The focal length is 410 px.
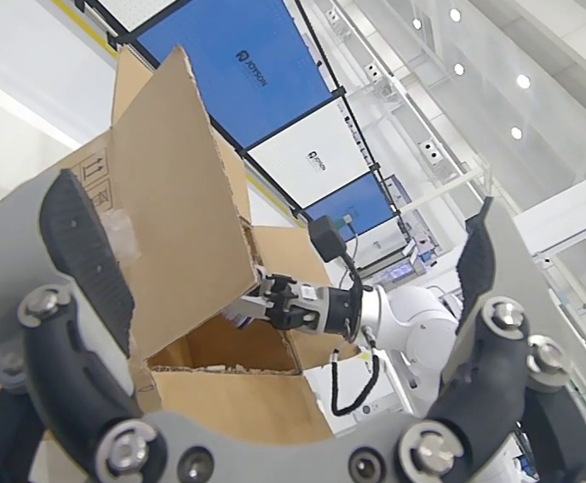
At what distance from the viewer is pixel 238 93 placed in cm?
303.4

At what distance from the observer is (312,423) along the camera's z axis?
1.604ft

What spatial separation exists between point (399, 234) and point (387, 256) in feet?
1.43

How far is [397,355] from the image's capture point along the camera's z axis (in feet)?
1.84

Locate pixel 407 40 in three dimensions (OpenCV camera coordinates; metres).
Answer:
(2.125, -3.694, 7.078)

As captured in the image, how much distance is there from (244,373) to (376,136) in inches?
275.02

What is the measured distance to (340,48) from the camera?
6863mm

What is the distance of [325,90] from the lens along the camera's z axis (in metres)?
3.29

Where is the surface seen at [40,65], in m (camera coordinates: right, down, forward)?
(-1.123, -0.770, 1.647)

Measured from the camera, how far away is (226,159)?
62.4 centimetres

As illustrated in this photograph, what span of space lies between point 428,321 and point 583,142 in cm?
642.2

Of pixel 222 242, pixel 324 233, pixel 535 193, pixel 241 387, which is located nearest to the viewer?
pixel 222 242

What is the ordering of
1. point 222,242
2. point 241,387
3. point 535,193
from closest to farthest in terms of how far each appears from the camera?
point 222,242
point 241,387
point 535,193

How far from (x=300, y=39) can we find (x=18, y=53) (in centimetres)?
186.0

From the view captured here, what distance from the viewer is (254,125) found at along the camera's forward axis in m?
3.38

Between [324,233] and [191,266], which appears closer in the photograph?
[191,266]

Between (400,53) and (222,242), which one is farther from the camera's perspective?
(400,53)

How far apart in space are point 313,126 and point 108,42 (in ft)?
6.17

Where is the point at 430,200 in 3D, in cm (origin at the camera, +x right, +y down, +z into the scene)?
(226.4, -68.2, 671.8)

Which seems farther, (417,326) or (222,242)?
(417,326)

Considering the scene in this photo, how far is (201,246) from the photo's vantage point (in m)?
0.27

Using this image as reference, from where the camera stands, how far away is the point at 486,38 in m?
5.85

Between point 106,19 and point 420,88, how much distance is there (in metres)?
6.04
